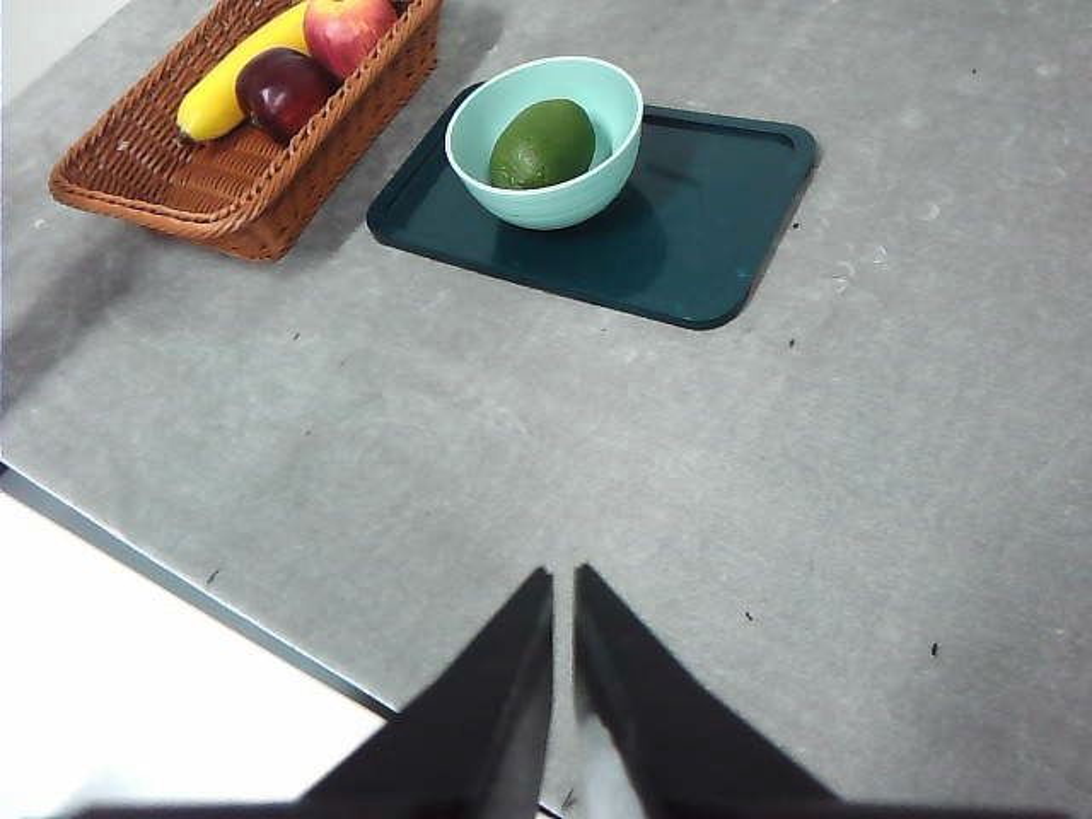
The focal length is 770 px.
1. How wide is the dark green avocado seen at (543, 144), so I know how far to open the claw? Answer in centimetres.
Best guess: 5.9 centimetres.
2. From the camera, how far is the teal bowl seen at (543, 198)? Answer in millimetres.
Around 428 millimetres.
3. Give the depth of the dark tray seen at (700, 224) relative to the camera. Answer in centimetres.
Its depth is about 46.4 centimetres.
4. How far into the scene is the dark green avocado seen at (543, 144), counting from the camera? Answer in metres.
About 0.446 metres.
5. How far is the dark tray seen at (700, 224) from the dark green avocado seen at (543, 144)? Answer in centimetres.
Close to 10.5 centimetres.
